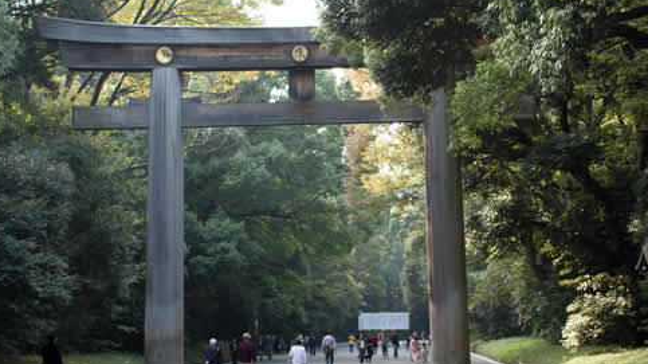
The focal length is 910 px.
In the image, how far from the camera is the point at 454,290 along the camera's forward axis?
64.6 feet

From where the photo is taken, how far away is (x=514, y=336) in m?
43.7

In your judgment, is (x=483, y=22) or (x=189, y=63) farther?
(x=189, y=63)

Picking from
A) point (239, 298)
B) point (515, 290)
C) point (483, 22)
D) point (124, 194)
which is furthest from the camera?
point (239, 298)

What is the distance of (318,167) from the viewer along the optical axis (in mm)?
38936

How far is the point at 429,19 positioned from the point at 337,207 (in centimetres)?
2521

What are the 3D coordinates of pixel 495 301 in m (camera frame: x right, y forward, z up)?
(6.34, 33.72, -4.41)

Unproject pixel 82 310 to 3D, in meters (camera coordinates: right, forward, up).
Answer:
(-6.54, 24.85, -3.49)

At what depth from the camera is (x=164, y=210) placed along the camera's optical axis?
68.2 ft

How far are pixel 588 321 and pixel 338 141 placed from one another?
2063 centimetres

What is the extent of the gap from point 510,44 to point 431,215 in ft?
31.9

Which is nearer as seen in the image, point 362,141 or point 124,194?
point 124,194

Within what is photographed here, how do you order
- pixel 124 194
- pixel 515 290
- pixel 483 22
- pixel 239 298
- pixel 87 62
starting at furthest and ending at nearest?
1. pixel 239 298
2. pixel 515 290
3. pixel 124 194
4. pixel 87 62
5. pixel 483 22

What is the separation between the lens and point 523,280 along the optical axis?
1161 inches

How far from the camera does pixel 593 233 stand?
21.4 metres

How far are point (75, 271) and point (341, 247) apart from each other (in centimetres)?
1866

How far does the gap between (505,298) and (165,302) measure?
57.4 ft

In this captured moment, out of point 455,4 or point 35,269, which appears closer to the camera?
point 455,4

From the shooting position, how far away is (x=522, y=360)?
29.3 meters

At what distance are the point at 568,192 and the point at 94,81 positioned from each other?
18.8 metres

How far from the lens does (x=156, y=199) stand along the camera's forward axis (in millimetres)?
20869

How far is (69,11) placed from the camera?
2609 centimetres

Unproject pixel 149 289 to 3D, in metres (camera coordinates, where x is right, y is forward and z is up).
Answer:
(-3.91, 20.57, -2.41)
